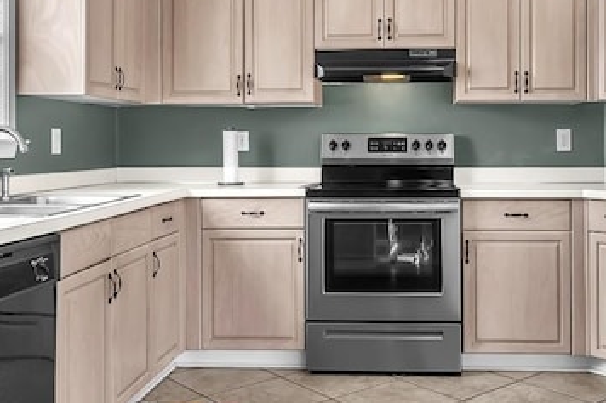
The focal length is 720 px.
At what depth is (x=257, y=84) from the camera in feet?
12.8

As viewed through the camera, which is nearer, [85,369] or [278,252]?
[85,369]

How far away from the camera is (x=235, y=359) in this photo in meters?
3.84

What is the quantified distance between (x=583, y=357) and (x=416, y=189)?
119cm

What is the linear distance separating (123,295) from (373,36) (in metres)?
1.82

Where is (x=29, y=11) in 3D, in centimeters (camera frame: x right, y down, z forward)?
(-121, -85, 333)

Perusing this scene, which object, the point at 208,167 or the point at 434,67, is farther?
the point at 208,167

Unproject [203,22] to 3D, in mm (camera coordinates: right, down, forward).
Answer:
(-535, -971, 3946)

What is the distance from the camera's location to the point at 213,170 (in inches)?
171

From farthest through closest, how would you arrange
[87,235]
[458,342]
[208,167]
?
[208,167] → [458,342] → [87,235]

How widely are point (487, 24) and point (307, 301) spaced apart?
1712 mm

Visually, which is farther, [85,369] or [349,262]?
[349,262]

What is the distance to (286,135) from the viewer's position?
4252 mm

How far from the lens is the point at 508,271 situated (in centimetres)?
352

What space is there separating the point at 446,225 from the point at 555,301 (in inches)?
26.2

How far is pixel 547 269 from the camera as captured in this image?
3482mm

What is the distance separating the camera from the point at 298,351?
12.4 ft

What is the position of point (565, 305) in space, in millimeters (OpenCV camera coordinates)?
(1298, 516, 3479)

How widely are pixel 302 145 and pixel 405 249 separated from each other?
1.02 m

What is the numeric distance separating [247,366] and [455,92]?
5.88ft

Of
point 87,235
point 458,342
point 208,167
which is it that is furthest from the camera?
point 208,167

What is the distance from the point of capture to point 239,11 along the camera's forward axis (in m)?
3.90

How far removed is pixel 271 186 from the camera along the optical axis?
3.91 metres
